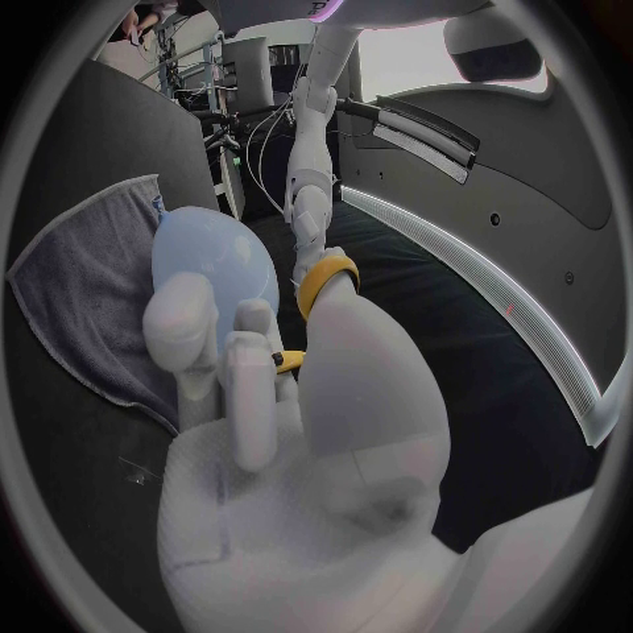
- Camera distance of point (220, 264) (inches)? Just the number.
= 7.3
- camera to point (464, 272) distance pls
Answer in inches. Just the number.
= 45.6
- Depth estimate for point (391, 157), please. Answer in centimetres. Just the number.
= 150.6
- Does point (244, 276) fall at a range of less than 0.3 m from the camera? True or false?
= True.
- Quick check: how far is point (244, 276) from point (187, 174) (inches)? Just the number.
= 16.2
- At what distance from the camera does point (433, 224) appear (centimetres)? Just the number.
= 133.4
